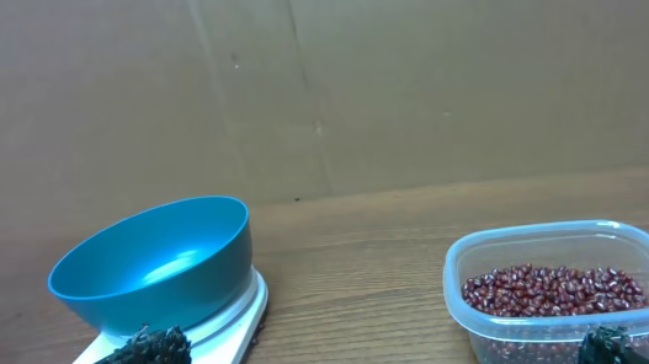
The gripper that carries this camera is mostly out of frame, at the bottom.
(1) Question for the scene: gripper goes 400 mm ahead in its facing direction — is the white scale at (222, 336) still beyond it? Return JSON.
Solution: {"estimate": false}
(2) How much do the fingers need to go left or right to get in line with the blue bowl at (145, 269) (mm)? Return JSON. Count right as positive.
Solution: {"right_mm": -252}
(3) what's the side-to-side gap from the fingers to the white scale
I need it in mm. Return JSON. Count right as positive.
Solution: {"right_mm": -143}
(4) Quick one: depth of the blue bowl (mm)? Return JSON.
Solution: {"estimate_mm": 416}
